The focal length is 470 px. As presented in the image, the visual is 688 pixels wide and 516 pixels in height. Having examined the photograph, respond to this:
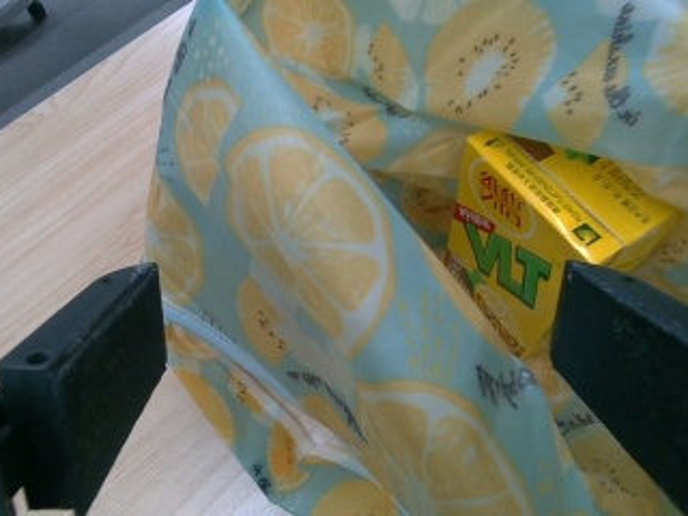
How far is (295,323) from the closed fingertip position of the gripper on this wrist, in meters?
0.015

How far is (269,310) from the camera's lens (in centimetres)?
12.5

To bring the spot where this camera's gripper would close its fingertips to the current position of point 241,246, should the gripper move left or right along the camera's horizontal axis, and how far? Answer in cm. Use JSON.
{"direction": "left", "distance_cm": 2.6}

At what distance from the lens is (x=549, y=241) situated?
0.161 m

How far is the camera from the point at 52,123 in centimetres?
36.5

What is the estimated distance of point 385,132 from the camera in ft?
0.601

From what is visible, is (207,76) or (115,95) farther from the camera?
(115,95)

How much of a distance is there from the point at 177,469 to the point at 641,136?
23.7 centimetres

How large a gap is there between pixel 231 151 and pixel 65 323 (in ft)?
0.160

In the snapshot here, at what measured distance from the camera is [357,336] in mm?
89

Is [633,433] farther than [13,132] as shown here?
No

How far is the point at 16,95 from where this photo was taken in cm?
131.8

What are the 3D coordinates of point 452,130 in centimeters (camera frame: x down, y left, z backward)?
(-4.9, -4.1, -18.1)

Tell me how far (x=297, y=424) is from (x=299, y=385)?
0.095 metres

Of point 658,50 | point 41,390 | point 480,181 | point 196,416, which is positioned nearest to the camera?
point 41,390

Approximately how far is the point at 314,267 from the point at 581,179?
11.1 centimetres

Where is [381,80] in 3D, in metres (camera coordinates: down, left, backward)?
(-0.067, -0.014, -0.179)

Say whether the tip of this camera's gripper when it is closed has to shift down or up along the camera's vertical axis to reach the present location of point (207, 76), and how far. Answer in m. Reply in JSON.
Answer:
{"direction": "up", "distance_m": 0.048}

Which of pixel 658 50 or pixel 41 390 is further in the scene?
pixel 658 50

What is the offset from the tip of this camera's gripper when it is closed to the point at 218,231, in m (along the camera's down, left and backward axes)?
(-0.015, 0.033, -0.005)

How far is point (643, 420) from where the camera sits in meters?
0.076

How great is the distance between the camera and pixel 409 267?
93 millimetres

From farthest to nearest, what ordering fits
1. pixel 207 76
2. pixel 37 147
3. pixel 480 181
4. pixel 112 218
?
1. pixel 37 147
2. pixel 112 218
3. pixel 480 181
4. pixel 207 76

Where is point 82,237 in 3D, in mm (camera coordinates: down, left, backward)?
(-14, 179, -305)

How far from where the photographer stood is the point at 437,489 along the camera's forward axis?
0.277ft

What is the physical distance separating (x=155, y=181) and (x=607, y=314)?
11.6 cm

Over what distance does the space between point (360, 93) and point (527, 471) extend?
143 millimetres
